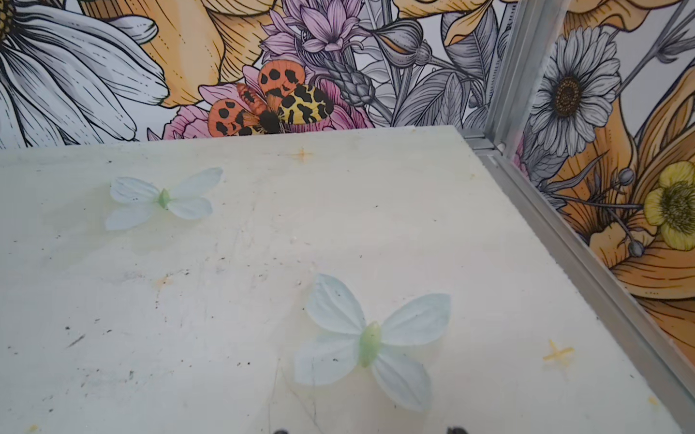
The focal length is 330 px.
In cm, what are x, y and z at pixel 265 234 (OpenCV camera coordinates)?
(-7.0, 1.6, 28.6)

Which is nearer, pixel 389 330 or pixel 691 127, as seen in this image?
pixel 389 330

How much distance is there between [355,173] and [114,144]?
27.9 cm

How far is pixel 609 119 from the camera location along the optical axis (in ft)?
1.034

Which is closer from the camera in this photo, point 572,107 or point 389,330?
point 389,330

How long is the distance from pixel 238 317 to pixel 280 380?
0.182 feet

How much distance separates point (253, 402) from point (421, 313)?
4.71 inches

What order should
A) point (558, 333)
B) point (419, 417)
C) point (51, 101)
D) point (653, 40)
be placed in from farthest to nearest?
1. point (51, 101)
2. point (653, 40)
3. point (558, 333)
4. point (419, 417)

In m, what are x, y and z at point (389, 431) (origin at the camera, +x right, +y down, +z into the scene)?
(0.023, 0.111, 0.164)

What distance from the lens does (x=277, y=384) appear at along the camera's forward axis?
0.186 m

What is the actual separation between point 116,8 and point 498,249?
1.365 feet

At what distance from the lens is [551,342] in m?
0.202

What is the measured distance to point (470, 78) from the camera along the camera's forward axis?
1.445 ft

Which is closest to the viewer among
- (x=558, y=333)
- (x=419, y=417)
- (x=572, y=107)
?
(x=419, y=417)

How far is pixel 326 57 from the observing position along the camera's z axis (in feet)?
1.326

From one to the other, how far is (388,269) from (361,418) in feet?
0.358

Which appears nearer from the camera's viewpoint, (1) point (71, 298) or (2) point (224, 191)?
(1) point (71, 298)

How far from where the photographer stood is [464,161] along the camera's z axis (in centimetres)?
37.4

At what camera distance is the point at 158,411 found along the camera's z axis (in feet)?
0.579

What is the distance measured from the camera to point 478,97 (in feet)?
1.498

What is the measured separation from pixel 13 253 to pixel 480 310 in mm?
364

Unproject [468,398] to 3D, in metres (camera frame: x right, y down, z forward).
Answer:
(0.072, 0.101, 0.176)

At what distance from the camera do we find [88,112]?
0.403 metres
